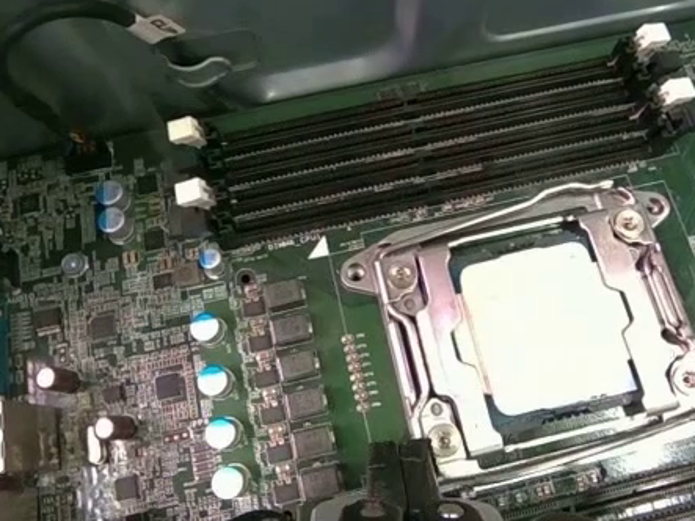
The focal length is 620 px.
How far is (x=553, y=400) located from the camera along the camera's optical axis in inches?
6.63

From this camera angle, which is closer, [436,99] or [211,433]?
[211,433]

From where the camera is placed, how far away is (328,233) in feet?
0.630

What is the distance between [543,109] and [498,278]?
0.061 m

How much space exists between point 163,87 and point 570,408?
151mm

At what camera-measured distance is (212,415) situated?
0.178 meters

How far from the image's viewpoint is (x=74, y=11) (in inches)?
5.85

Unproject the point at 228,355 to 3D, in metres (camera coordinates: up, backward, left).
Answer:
(-0.027, -0.182, 0.034)

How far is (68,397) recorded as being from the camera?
18.1 cm

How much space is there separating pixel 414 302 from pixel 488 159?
5.3 cm

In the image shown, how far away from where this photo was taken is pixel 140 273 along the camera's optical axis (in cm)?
19.0

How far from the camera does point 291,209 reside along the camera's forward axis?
0.630 ft

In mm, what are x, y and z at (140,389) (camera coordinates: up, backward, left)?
(-37, -181, 59)

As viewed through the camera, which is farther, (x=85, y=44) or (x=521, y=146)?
(x=521, y=146)

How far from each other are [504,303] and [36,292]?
0.456 ft

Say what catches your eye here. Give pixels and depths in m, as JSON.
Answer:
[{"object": "cpu", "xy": [546, 322], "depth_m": 0.174}]

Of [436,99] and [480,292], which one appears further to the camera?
[436,99]

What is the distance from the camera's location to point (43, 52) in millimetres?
160
